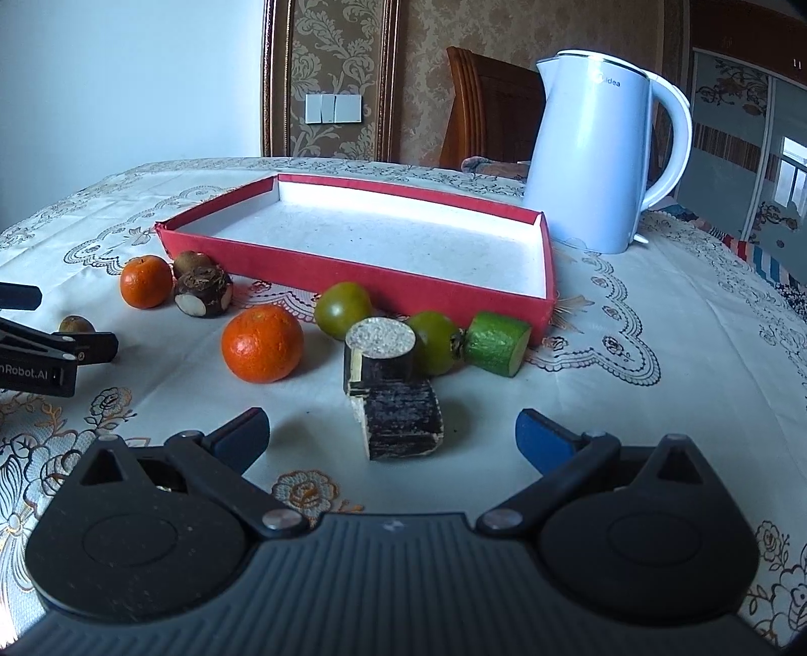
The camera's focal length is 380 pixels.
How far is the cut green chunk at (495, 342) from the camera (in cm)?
20.5
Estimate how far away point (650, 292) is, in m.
0.30
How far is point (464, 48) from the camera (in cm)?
109.8
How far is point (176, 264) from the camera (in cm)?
25.6
